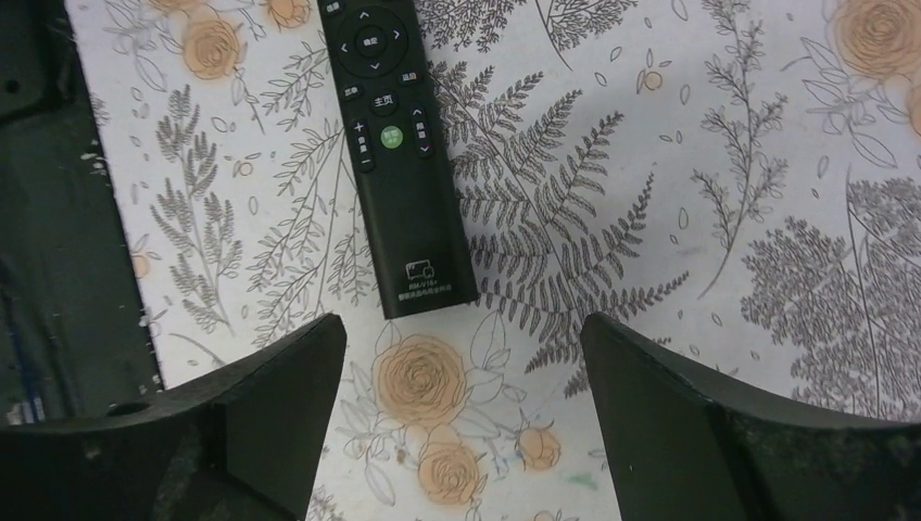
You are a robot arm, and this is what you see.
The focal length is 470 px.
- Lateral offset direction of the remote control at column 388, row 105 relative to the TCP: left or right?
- left
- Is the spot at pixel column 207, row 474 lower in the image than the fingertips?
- yes
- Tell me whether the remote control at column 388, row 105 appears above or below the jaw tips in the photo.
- above
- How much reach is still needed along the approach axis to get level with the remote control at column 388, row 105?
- 8.8 centimeters
